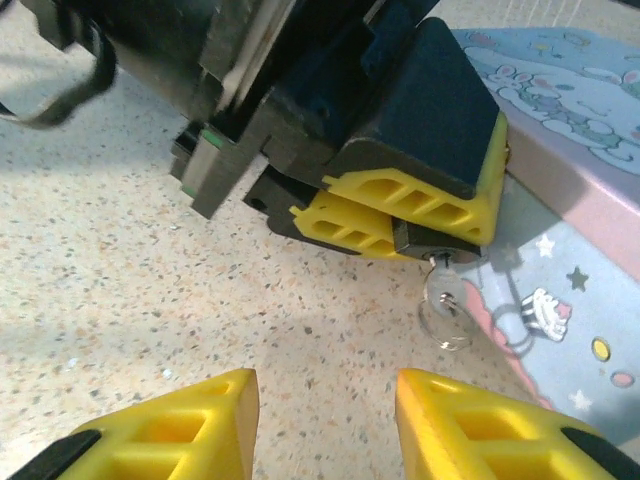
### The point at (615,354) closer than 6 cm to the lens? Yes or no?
No

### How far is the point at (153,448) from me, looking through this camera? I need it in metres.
The camera is 0.060 m from the point at (153,448).

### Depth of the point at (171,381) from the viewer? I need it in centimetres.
Roughly 16.1 cm.

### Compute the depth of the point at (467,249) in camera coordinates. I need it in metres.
Maybe 0.128 m.

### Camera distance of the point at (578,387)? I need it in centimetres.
The point at (578,387) sits about 10.8 cm away.

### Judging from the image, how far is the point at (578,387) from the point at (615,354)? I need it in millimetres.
About 14 mm, straight-line.

